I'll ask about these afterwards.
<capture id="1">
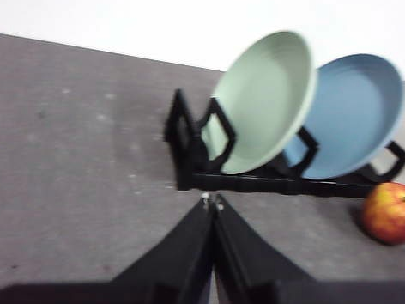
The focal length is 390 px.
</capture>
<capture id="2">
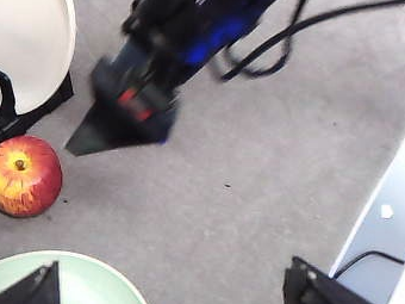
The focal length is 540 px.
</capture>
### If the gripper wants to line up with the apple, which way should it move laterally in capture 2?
left

